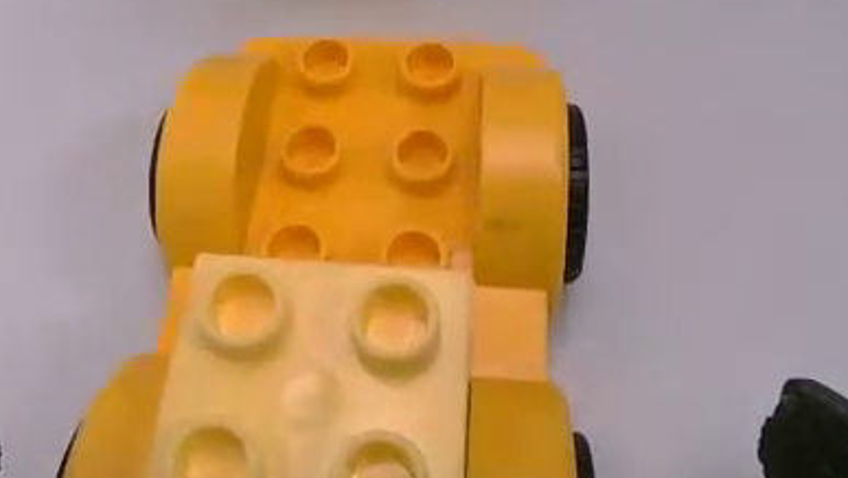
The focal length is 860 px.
What's the depth of the pale yellow block at (310, 439) in this frame (mm)?
Answer: 87 millimeters.
